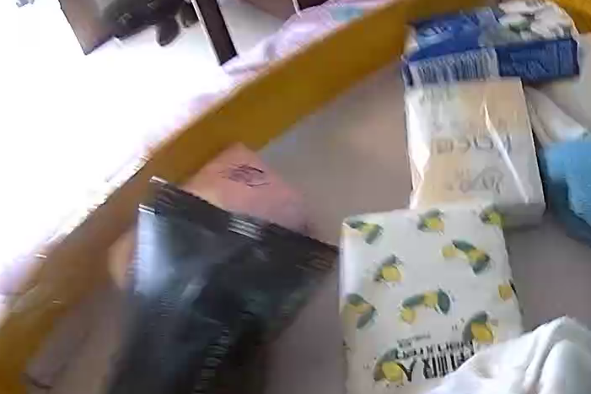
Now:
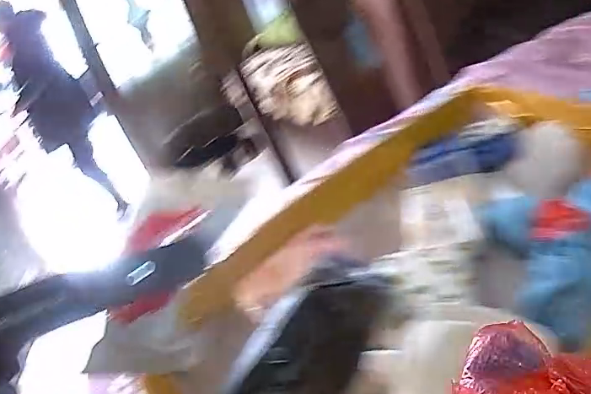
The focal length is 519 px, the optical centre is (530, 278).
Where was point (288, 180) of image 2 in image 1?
[226, 56]
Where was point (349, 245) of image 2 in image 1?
[287, 196]
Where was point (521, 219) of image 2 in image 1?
out of view
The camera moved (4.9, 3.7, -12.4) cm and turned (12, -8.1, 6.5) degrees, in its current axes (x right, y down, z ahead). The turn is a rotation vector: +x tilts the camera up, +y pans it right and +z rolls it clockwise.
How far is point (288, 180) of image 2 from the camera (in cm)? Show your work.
In image 1: (226, 56)
Lens distortion: too large to triangulate
Depth ≈ 82.0 cm
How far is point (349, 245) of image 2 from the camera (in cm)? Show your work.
In image 1: (287, 196)
Lens distortion: too large to triangulate
Depth ≈ 30.8 cm
